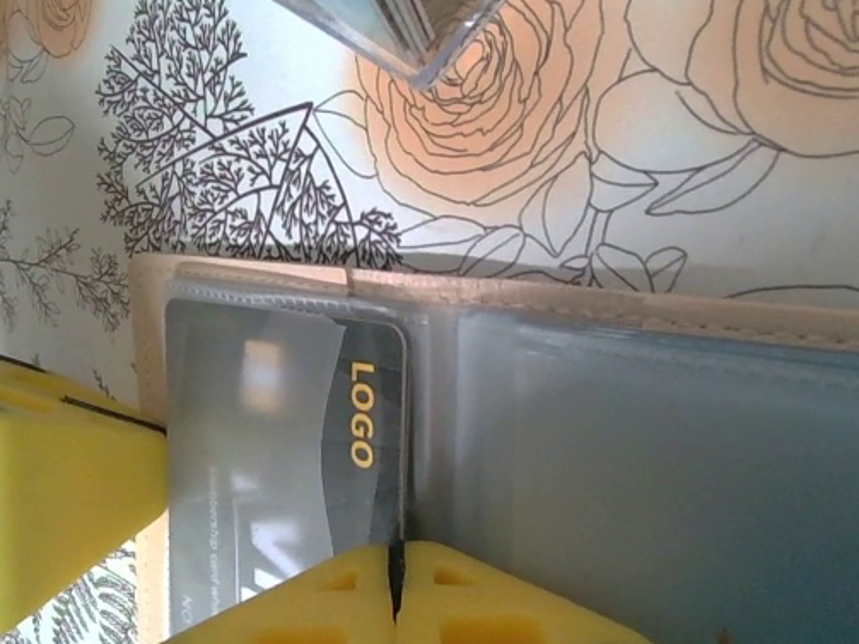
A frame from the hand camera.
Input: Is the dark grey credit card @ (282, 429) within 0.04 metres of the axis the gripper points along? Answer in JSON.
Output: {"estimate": true}
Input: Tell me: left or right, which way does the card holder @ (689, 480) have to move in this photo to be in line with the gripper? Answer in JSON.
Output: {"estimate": "left"}
